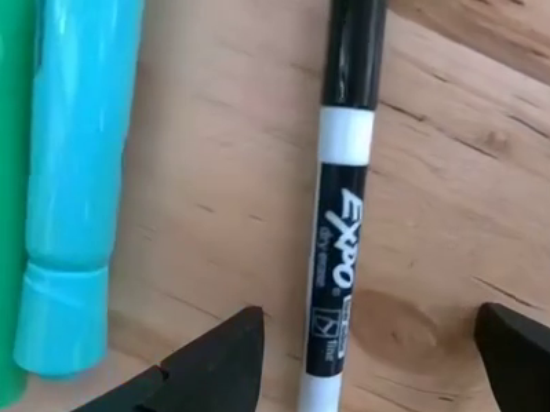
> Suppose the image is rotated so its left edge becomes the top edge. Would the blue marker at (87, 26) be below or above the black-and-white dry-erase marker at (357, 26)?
above
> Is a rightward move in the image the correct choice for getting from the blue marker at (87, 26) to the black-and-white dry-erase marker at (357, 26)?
yes
